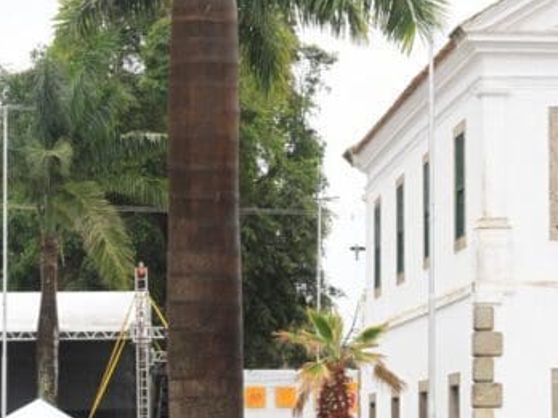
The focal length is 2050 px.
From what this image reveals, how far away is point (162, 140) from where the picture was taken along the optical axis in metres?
48.3

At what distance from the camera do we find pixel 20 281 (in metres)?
60.5

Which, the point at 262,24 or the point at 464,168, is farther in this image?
the point at 464,168

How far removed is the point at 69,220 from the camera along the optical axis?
147 feet

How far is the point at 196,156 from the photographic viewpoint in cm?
1277

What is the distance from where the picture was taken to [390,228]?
42.4 meters

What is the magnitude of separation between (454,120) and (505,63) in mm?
2544

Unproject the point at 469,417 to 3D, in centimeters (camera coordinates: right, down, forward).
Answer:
(305, 335, 3292)

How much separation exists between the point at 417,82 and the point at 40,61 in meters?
12.6

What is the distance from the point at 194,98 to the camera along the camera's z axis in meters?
12.9

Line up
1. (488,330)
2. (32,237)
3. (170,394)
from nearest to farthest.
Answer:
(170,394), (488,330), (32,237)

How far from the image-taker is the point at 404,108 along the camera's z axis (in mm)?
39232

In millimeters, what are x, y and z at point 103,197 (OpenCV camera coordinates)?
(-3931, -253, 45743)

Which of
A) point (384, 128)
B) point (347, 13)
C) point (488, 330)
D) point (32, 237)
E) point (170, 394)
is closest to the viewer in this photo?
point (170, 394)

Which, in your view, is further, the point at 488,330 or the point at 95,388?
the point at 95,388

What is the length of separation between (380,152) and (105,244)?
629 centimetres

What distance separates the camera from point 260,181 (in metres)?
59.9

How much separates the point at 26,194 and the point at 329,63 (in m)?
21.2

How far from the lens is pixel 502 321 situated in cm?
3258

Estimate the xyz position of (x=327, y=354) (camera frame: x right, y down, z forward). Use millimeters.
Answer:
(741, 2209, 30994)

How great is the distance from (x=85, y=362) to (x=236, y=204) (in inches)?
1393

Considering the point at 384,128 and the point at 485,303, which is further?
the point at 384,128

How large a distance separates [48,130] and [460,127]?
13.4 meters
